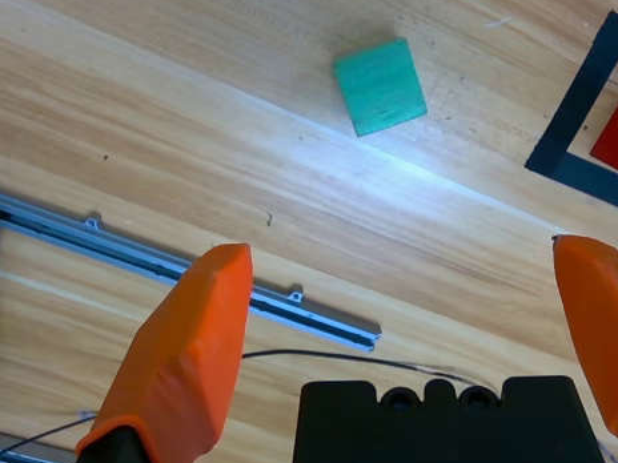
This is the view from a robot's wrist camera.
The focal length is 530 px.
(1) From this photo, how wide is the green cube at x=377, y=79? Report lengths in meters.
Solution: Around 0.038 m across.
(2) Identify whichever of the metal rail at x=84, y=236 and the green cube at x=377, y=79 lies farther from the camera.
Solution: The metal rail sits farther back.
